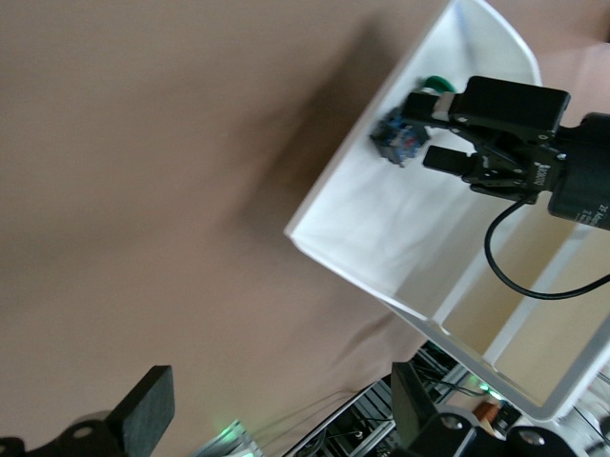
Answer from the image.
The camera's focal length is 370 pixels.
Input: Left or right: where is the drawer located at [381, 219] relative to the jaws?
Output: right
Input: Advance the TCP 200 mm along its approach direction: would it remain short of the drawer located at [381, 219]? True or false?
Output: true
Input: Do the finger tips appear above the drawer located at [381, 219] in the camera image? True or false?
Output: false
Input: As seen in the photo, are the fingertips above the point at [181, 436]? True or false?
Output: true
